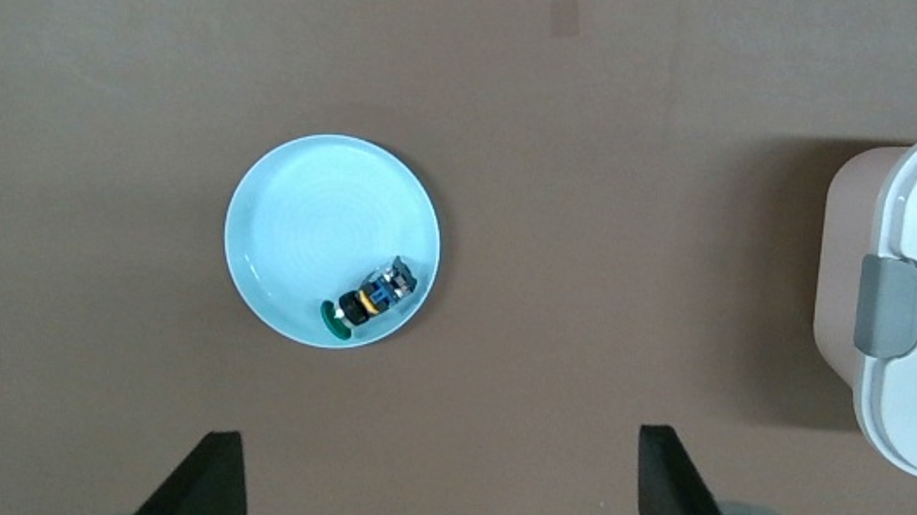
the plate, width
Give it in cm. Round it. 18 centimeters
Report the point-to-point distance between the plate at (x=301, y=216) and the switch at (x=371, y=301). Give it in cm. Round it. 10 centimeters
